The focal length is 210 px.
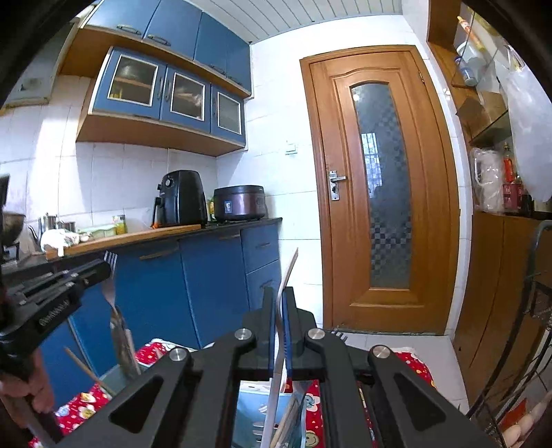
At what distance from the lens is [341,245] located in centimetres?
123.7

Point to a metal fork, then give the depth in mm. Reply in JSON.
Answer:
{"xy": [111, 293], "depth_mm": 163}

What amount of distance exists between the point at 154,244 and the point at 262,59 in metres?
1.63

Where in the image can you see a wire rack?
(531, 310)

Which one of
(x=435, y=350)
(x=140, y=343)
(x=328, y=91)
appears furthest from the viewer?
(x=328, y=91)

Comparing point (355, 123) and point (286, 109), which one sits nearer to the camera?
point (355, 123)

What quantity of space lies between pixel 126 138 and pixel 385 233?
5.063ft

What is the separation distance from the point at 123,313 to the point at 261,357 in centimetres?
65.7

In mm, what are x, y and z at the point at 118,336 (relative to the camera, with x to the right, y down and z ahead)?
(-164, 100, 156)

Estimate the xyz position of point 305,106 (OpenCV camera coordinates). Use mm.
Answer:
(191, -877, 1189)

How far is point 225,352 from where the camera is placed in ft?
0.22

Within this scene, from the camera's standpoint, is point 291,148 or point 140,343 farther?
point 291,148

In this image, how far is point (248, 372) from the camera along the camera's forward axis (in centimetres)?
6.5

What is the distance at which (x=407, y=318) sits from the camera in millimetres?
1082

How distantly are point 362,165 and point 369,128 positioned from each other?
0.25 metres

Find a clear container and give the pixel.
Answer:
(115, 377)

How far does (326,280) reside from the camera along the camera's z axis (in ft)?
4.29

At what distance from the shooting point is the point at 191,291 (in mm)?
764

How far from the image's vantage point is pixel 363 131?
3.483 feet

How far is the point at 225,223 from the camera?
108.0 centimetres
